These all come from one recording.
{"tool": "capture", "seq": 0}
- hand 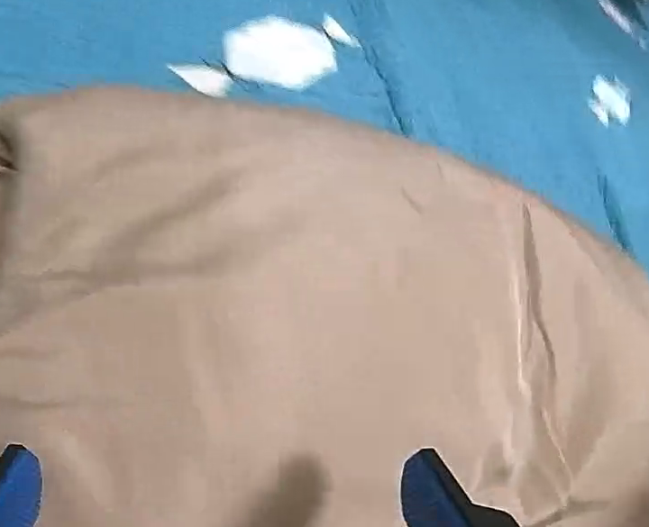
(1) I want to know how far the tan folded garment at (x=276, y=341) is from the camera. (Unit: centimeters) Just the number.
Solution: 18.3
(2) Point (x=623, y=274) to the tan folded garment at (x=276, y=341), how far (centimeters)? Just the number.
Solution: 24.5
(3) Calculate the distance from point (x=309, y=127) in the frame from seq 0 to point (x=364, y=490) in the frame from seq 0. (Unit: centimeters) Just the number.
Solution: 15.2
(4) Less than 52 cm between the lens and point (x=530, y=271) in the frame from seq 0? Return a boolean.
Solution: true
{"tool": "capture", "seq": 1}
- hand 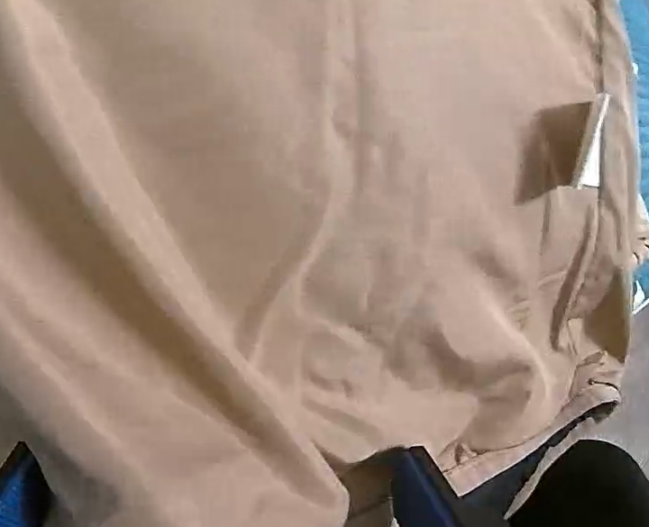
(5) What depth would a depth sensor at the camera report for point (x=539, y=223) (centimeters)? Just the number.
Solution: 15.8
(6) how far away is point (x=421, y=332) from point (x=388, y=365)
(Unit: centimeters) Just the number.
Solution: 1.1
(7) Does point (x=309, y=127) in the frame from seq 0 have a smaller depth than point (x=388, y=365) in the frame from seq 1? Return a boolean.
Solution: false
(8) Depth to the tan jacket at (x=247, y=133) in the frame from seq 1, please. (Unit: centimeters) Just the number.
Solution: 10.5
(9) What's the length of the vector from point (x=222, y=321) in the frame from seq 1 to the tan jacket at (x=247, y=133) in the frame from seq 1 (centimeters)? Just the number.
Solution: 3.6
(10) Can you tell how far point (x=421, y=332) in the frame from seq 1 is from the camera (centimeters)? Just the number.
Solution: 13.0
